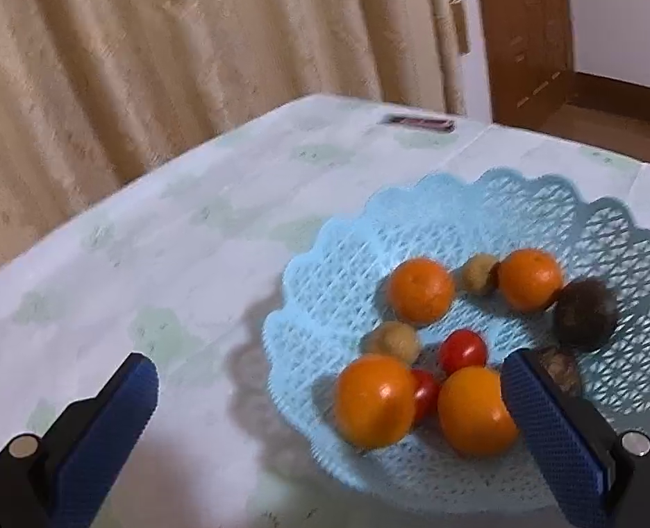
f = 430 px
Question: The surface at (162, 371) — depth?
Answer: It's 0.277 m away.

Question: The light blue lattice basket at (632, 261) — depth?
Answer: It's 0.194 m away.

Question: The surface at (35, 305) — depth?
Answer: It's 0.381 m away.

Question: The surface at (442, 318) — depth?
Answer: It's 0.248 m away.

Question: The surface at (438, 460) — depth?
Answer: It's 0.170 m away.

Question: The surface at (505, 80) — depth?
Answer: It's 1.519 m away.

